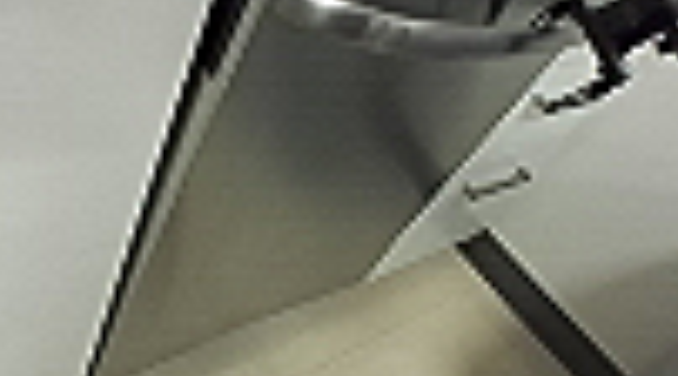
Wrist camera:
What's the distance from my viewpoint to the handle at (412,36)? 0.550 meters.
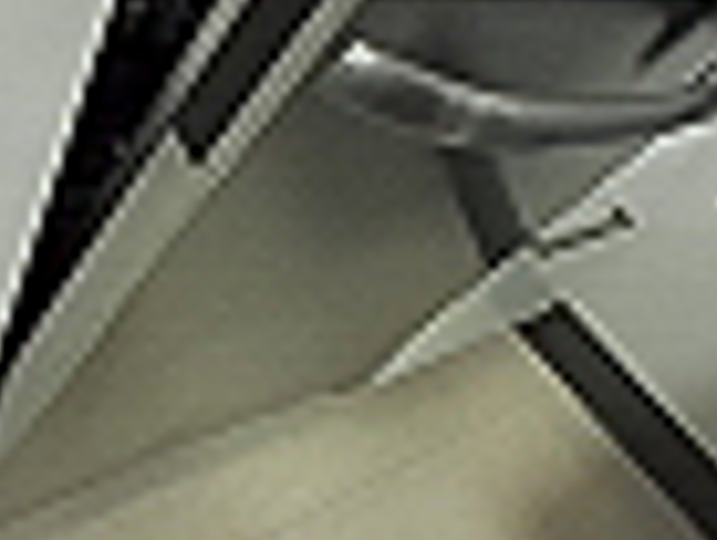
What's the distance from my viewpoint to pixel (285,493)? 1.230 meters.
